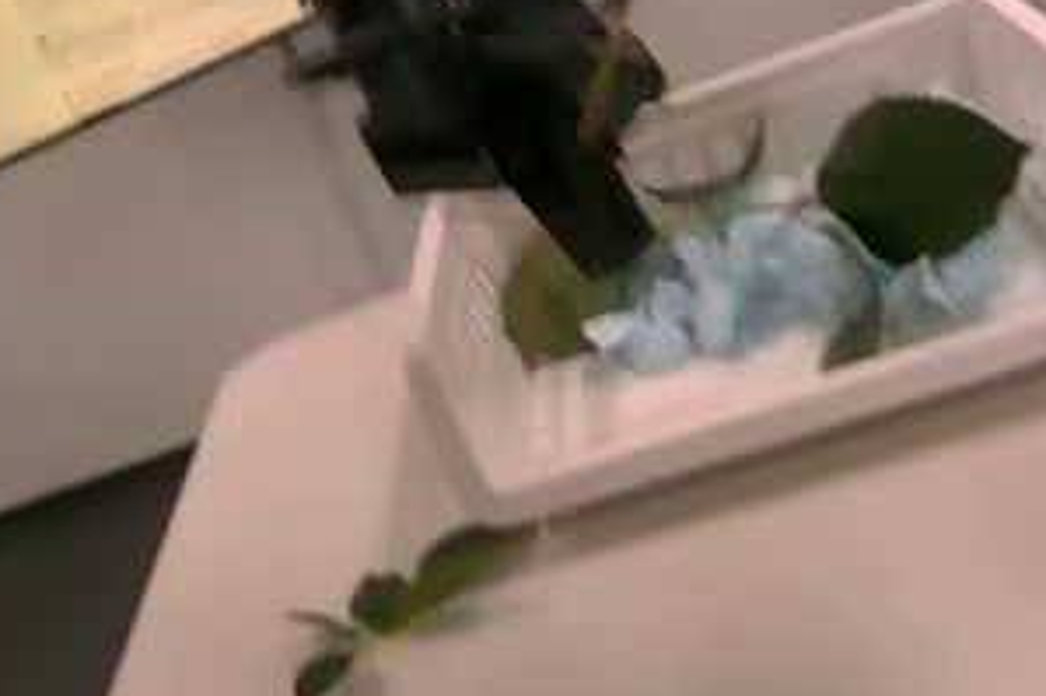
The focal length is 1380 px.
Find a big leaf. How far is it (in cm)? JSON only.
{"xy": [900, 183], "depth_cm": 72.6}
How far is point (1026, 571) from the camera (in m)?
0.544
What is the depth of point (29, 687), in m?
2.195
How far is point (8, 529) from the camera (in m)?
2.751
